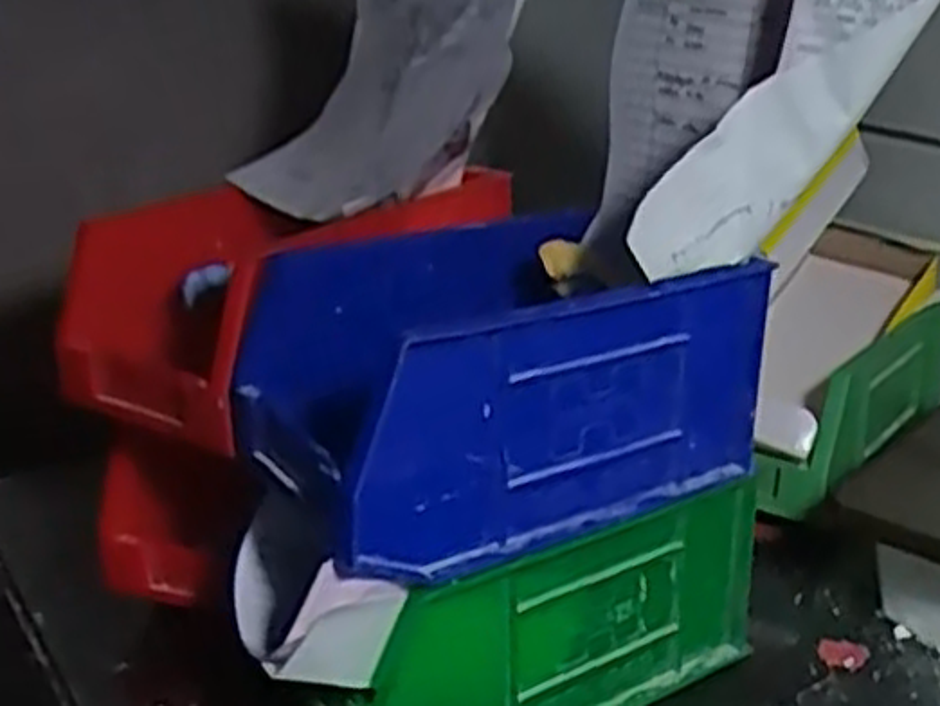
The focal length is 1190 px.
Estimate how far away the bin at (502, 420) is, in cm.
43.0
